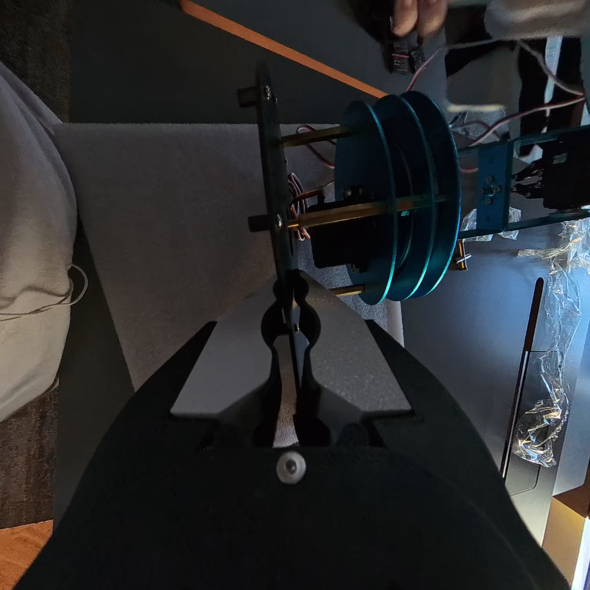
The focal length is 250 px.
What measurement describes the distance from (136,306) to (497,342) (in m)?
0.465

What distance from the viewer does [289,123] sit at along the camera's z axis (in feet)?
0.749

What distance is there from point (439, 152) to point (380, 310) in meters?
0.195

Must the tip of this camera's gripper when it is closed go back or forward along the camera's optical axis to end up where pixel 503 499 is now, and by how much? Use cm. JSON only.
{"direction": "back", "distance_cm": 10.4}

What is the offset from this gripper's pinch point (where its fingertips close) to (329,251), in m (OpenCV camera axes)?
(0.023, -0.014, 0.001)

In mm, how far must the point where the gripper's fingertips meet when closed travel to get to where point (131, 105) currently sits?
181

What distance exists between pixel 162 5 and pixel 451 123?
1.006ft

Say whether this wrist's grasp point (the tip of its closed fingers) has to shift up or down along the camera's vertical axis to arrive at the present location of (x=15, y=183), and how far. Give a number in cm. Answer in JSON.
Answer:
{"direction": "up", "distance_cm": 4.8}

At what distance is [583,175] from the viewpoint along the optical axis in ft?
0.526

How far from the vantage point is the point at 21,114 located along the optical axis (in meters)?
0.141

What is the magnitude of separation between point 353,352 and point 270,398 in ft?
0.099

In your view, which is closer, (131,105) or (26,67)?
(131,105)

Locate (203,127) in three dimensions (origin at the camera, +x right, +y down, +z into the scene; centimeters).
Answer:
(-7.5, -13.8, 20.4)

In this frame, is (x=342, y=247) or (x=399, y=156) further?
(x=342, y=247)

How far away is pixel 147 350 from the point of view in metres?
0.209

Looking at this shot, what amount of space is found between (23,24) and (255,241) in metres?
1.481

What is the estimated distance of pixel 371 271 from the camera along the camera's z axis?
0.467 ft

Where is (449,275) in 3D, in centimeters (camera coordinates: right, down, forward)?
(19.9, -2.5, 31.9)

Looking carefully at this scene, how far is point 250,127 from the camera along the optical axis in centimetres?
21.6

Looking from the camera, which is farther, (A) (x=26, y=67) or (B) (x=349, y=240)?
(A) (x=26, y=67)

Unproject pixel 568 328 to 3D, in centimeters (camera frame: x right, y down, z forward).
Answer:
(46.3, 5.7, 41.9)

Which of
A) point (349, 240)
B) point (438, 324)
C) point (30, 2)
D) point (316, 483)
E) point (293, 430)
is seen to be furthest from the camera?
point (30, 2)

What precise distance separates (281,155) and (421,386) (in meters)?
0.129

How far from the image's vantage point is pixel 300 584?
0.037 meters

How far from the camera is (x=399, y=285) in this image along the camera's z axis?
138 millimetres

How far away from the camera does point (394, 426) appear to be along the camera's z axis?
0.061 m

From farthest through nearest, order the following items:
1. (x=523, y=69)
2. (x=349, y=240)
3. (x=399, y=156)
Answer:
(x=523, y=69), (x=349, y=240), (x=399, y=156)
